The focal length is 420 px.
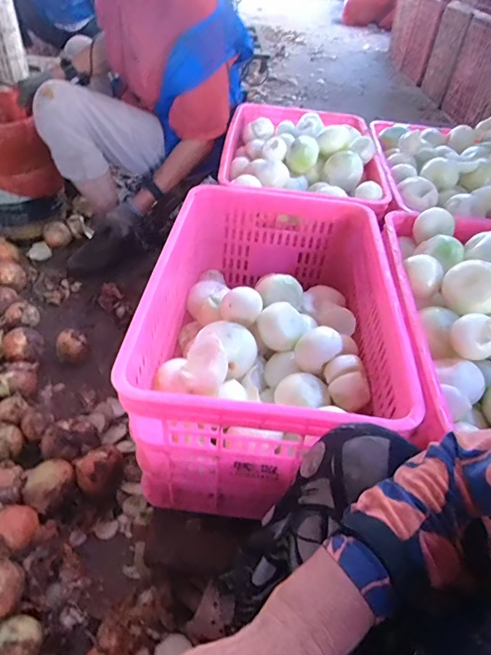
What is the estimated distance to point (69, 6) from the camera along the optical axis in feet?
6.706

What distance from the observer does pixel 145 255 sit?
4.195 ft

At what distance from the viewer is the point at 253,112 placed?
119.1 centimetres

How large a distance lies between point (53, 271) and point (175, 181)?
46.1 centimetres

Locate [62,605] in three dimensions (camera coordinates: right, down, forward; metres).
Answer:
(-0.283, 0.431, 0.650)

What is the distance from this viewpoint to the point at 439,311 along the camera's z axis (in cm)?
62.7

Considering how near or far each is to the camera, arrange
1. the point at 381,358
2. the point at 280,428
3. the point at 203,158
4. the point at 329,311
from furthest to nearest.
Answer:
the point at 203,158 > the point at 329,311 > the point at 381,358 > the point at 280,428

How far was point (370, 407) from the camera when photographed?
2.052ft

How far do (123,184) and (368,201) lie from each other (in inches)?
45.59

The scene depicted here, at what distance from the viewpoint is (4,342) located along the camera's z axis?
0.949m

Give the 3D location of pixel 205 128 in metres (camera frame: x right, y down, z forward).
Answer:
(-0.101, -0.508, 1.073)

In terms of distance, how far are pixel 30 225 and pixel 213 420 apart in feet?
3.683

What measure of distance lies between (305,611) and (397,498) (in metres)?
0.111

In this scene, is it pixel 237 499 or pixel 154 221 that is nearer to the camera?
pixel 237 499

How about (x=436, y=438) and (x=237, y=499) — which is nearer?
(x=436, y=438)

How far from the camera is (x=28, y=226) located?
130.3cm

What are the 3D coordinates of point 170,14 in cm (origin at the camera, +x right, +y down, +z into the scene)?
(-16.1, -67.1, 89.9)

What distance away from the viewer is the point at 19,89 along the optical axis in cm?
125.1

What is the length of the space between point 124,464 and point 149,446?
10.40 inches

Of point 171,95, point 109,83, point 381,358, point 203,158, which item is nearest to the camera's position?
point 381,358

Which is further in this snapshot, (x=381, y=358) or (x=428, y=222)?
(x=428, y=222)

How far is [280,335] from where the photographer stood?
668mm

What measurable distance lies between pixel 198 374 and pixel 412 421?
27.6 centimetres
